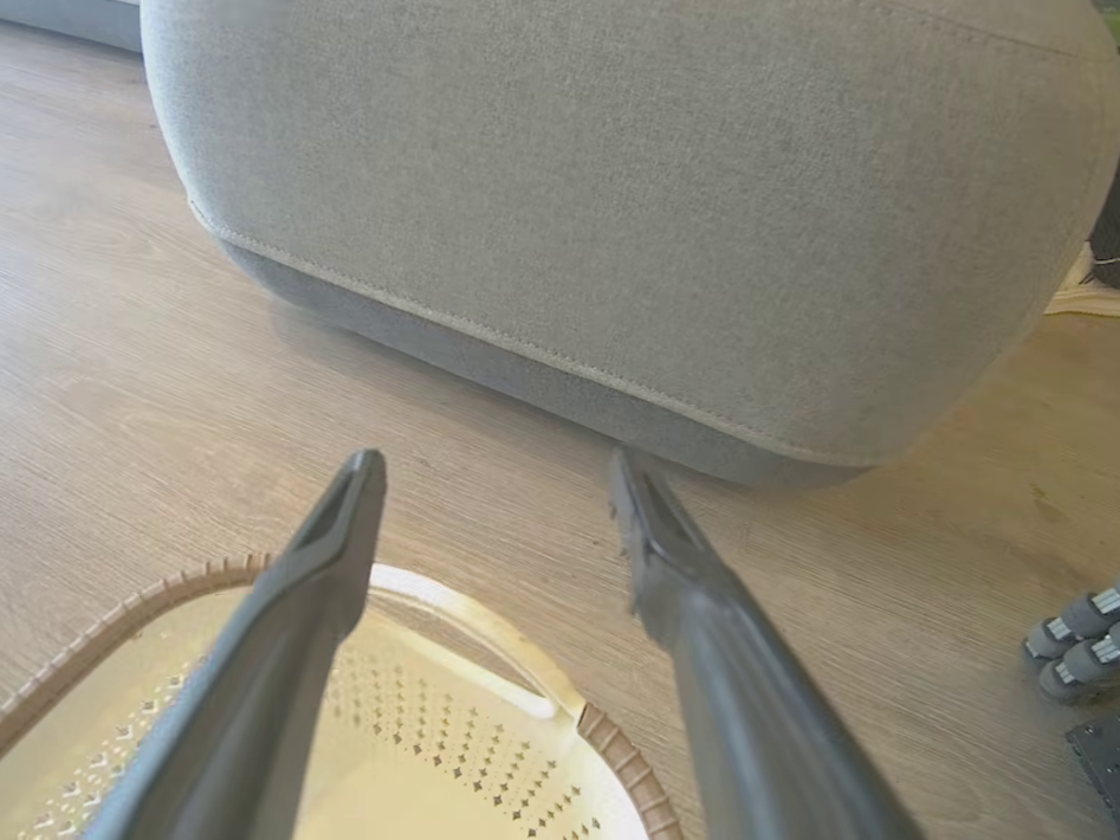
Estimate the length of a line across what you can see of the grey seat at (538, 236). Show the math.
Physical size ≈ 53.8 cm
Edges: (212, 236), (1087, 236)
Size in the image = 1087 − 212 = 875 px
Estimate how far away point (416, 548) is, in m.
0.408
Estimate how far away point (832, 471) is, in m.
0.365
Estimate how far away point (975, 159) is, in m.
0.231
